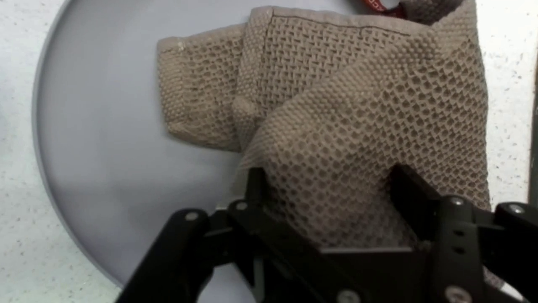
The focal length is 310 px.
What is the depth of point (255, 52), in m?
0.180
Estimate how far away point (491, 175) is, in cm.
21.3
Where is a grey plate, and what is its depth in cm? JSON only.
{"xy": [126, 175], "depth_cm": 21.1}
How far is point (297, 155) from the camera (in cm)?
13.8
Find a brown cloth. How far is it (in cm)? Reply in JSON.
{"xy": [335, 94], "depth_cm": 14.3}
